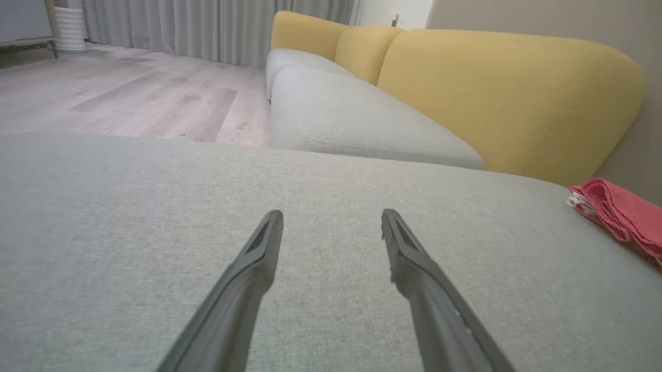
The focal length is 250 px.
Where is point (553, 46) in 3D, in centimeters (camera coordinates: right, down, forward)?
(57.5, -39.0, 61.8)

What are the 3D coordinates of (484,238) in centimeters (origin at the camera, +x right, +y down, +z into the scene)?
(15.9, 4.4, 25.8)

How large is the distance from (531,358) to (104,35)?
431.0cm

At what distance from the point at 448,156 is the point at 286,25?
241.3cm

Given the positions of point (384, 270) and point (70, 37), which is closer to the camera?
point (384, 270)

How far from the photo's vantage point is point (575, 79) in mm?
562

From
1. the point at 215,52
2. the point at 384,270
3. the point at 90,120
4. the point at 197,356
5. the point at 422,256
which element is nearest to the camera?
the point at 197,356

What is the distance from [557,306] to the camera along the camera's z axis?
0.661ft

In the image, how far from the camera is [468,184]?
1.245 ft

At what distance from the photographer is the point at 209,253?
179 mm

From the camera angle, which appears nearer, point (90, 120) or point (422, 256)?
point (422, 256)

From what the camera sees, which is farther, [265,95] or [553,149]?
[265,95]

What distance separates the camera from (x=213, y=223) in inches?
8.05

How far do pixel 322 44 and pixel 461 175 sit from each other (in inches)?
99.91

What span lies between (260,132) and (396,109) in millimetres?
858

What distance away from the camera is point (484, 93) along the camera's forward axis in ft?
2.548

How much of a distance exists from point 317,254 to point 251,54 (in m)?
3.673

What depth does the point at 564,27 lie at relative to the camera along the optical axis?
83.2cm

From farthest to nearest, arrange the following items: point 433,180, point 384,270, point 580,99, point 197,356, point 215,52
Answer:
1. point 215,52
2. point 580,99
3. point 433,180
4. point 384,270
5. point 197,356

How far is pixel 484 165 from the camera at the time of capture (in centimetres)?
75.7

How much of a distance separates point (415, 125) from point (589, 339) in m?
0.630

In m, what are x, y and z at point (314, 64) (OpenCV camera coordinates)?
(-0.107, -0.848, 1.605)

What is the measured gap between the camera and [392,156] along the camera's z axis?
60.4cm
